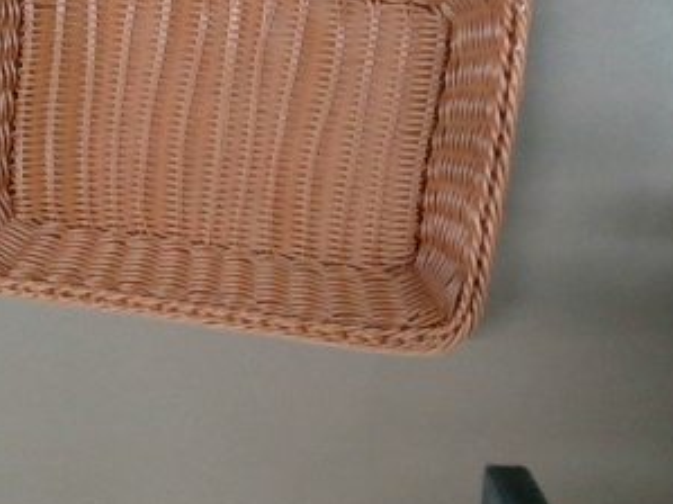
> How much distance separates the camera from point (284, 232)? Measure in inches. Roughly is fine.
Around 23 in.
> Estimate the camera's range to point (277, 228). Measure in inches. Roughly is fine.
It's 23 in away.
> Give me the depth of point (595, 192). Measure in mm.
I'd estimate 582 mm.
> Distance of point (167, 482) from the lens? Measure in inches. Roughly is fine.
24 in or so.
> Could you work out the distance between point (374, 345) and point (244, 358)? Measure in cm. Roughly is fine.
11 cm
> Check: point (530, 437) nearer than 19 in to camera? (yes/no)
no
